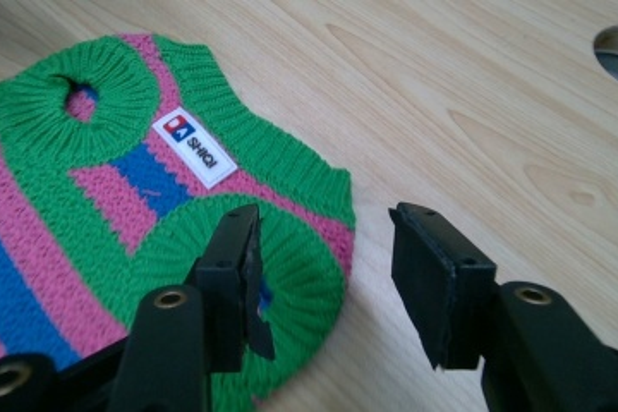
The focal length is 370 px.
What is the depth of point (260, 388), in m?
0.093
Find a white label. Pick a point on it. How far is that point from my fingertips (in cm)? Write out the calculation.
Where the fingertips would meet: at (325, 227), depth ≈ 11.2 cm
White label: at (194, 145), depth ≈ 14.6 cm
Forward = object depth − fingertip depth = 14.6 − 11.2 = 3.4 cm
Right of the fingertips ≈ -4.9 cm
Down from the fingertips ≈ -3.0 cm
Total distance = √(forward² + right² + down²) = √(3.4² + (-4.9)² + (-3.0)²) = 6.7 cm
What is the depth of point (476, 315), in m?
0.069
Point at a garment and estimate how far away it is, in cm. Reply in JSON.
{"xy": [78, 210], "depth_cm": 13.4}
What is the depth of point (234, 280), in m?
0.068
